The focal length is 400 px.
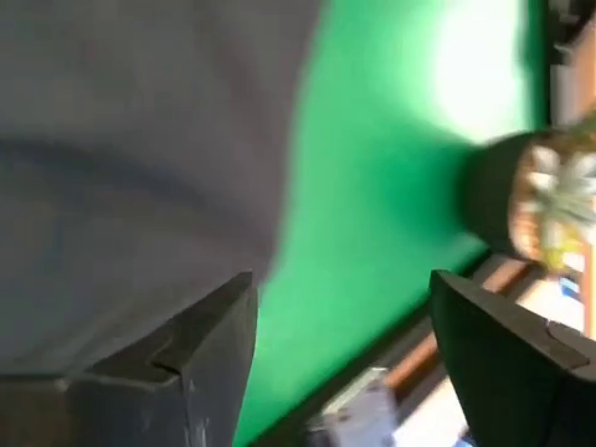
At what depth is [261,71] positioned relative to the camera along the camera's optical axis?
8.09 inches

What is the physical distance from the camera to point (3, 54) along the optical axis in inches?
5.72

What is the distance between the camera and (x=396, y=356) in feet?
0.976

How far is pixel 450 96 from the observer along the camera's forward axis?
0.982ft

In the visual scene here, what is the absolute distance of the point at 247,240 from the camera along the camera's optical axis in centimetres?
22.1

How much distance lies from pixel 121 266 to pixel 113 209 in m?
0.027

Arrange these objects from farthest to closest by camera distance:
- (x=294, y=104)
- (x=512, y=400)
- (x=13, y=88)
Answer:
1. (x=294, y=104)
2. (x=13, y=88)
3. (x=512, y=400)

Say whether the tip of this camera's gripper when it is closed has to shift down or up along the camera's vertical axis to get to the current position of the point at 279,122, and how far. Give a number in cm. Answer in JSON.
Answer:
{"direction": "up", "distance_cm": 7.4}

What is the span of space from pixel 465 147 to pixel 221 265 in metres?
0.222

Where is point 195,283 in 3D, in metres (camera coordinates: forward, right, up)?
(0.207, -0.052, -0.031)

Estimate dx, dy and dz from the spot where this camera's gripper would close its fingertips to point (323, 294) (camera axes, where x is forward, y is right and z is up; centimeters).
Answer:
(15.2, 0.2, -2.8)

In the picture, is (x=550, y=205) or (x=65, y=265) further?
(x=550, y=205)

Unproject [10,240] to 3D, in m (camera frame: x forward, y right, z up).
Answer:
(0.159, -0.112, -0.007)

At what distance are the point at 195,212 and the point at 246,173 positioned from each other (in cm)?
3.4

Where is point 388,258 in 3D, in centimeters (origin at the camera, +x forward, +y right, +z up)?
(29.1, 6.6, -2.6)

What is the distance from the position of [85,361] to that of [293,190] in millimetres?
133

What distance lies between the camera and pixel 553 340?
0.209 feet

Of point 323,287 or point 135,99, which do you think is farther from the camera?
point 323,287

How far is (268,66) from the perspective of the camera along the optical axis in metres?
0.208

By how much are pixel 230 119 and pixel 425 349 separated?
234 millimetres

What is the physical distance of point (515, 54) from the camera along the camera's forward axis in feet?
1.114

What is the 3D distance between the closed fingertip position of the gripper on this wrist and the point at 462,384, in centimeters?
3.5

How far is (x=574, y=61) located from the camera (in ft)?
1.200

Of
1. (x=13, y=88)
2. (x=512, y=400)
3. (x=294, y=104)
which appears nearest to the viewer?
(x=512, y=400)

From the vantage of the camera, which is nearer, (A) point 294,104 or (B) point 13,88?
(B) point 13,88

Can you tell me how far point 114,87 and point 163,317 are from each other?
0.108 m

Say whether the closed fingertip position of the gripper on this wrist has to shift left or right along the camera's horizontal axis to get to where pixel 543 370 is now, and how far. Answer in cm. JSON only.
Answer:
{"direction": "right", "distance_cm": 2.6}
